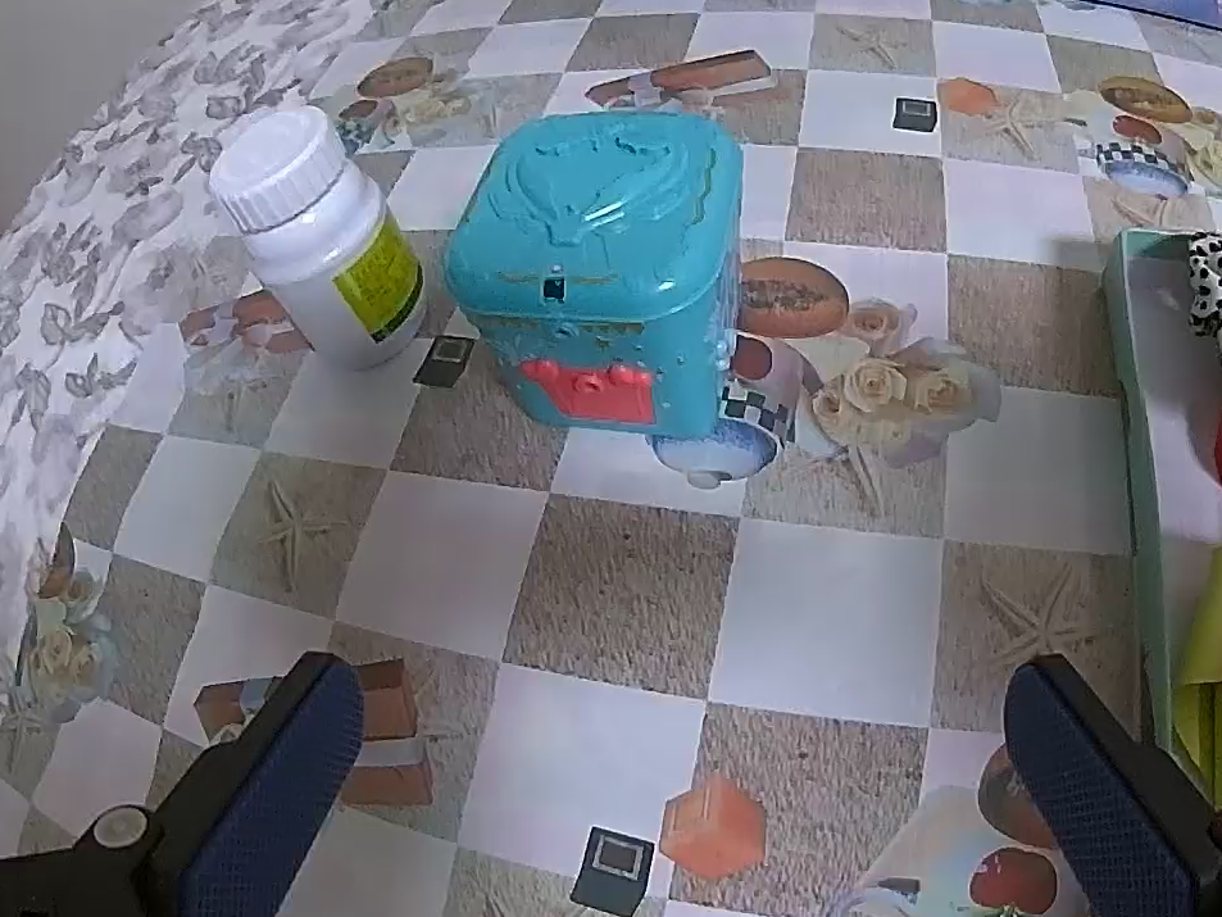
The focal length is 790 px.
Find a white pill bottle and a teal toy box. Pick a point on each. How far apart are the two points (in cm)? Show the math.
White pill bottle: pixel (325, 239), depth ≈ 25.3 cm
Teal toy box: pixel (600, 271), depth ≈ 20.2 cm
Offset across the image ≈ 10.8 cm
Depth offset = 25.3 − 20.2 = 5.1 cm
Total distance = √(offset across the image² + depth offset²) = √(10.8² + 5.1²) = 11.9 cm
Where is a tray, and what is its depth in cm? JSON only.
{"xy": [1132, 380], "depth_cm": 23.0}
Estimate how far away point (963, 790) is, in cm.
20.2
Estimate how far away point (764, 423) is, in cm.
27.2
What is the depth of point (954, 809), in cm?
19.9
